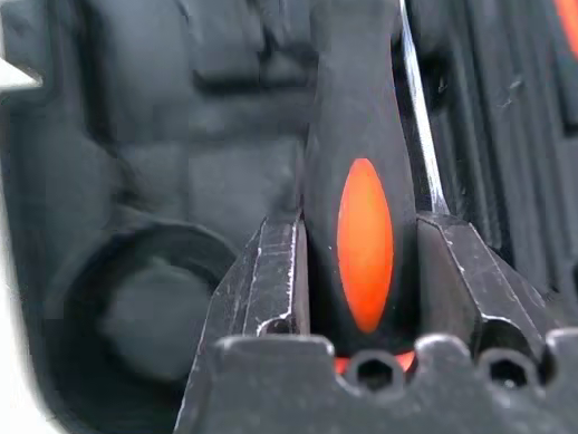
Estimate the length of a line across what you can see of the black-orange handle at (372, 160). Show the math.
Actual size: about 2.0 cm
Opposite edges: (306, 164), (409, 158)
Size in pixels = sqrt((409 - 306)^2 + (164 - 158)^2) = 103 px
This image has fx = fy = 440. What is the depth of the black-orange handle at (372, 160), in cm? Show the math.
Depth = focal length * actual size / size in pixels = 440 * 2.0 / 103 = 8.5 cm
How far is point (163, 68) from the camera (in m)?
0.139
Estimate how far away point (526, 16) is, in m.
0.131
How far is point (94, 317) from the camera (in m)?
0.122
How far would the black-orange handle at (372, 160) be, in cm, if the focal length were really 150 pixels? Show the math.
Depth = focal length * actual size / size in pixels = 150 * 2.0 / 103 = 2.9 cm
